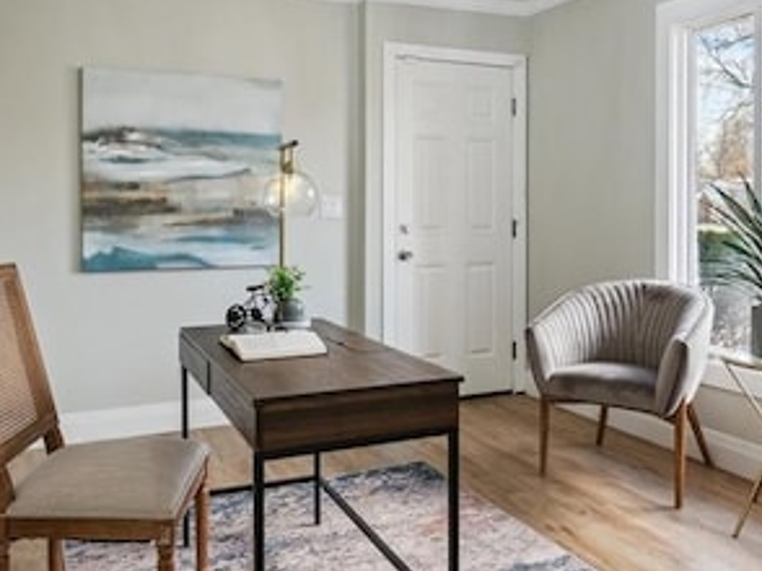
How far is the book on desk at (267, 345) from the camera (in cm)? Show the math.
Opposite edges: (226, 349), (324, 342)
Physical span ≈ 27.5 cm
Span in the image = √((324 − 226)² + (349 − 342)²) = 98 px
Focal length ≈ 770 px
Depth = focal length × physical span / span in the image = 770 × 27.5 / 98 = 216.1 cm
